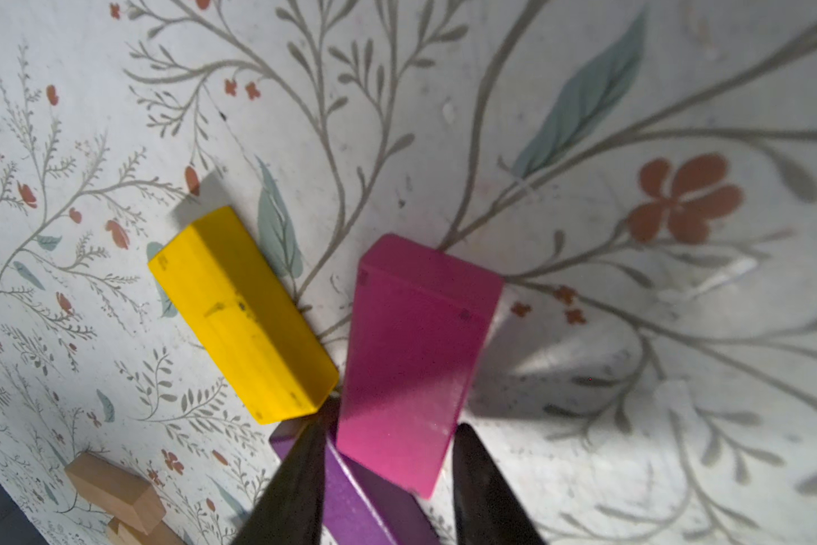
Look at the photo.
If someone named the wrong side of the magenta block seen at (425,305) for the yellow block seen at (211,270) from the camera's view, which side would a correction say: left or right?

Left

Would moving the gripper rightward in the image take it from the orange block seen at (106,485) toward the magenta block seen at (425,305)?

Yes

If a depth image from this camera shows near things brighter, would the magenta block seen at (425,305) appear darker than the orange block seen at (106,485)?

No

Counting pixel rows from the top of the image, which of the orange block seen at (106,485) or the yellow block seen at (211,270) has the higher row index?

The orange block

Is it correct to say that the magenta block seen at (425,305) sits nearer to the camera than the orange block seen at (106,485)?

Yes

